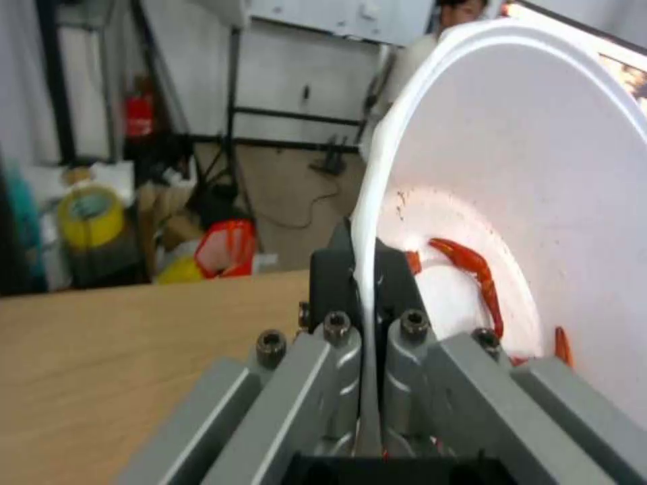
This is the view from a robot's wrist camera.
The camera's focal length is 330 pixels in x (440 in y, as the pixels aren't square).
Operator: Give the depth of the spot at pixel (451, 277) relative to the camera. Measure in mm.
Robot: 212 millimeters
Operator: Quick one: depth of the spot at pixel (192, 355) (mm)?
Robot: 492 millimeters
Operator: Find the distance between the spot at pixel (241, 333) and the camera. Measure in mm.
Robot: 543 millimeters
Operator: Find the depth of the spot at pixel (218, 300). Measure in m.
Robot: 0.576 meters
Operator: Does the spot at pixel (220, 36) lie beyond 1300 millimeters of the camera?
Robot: yep
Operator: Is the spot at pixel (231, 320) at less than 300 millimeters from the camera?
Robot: nope
